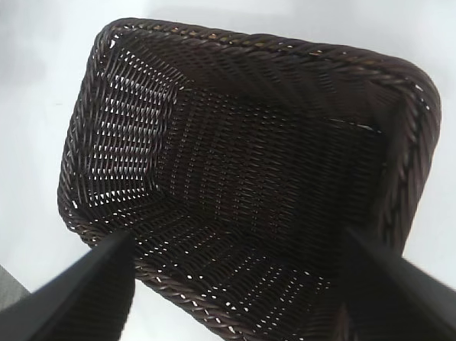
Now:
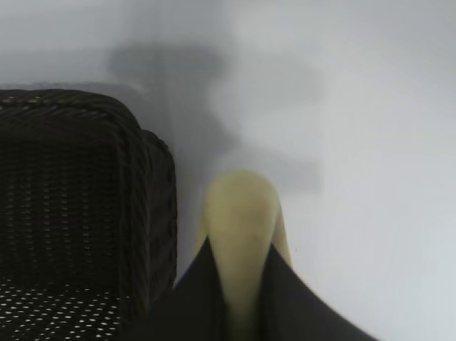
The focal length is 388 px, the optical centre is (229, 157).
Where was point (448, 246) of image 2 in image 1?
out of view
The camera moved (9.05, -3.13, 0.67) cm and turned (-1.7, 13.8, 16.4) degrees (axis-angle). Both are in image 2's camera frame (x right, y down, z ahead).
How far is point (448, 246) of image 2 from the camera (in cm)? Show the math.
In image 1: out of view, so can't triangulate
Depth by eye ≈ 26.0 cm
